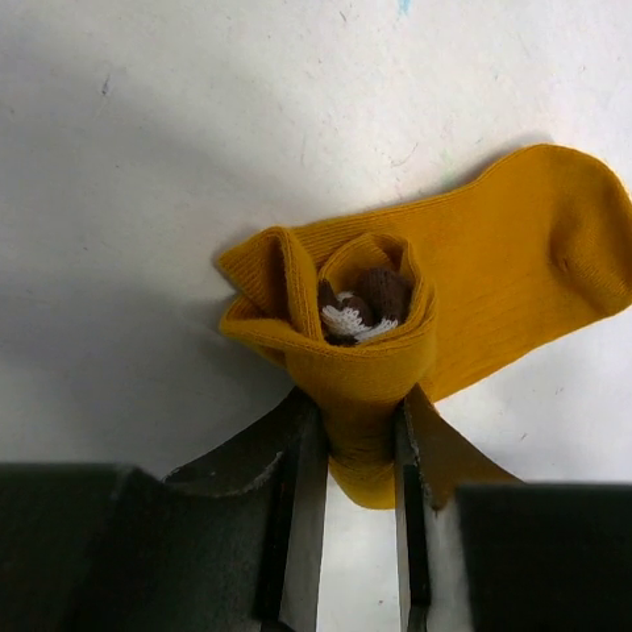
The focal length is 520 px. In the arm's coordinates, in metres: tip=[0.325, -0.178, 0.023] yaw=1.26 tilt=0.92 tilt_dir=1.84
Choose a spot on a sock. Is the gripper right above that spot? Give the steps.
Sock: at (526, 256)
Where the gripper would land: (330, 362)
Gap right in the picture ≈ 0.084 m
Gap up in the picture ≈ 0.019 m
Picture right, in the arm's axes = (cos(yaw), sin(yaw)) = (cos(1.26), sin(1.26)) = (0.306, 0.952)
Picture up, in the arm's axes = (-sin(yaw), cos(yaw)) = (-0.952, 0.306)
Move = gap right × picture right + gap up × picture up = 0.084 × (0.306, 0.952) + 0.019 × (-0.952, 0.306) = (0.008, 0.086) m
New position = tip + move = (0.325, -0.178) + (0.008, 0.086) = (0.333, -0.092) m
Distance to move = √(0.008² + 0.086²) = 0.086 m
Lined up (within 0.02 m)? 0.086 ≥ 0.02, so no
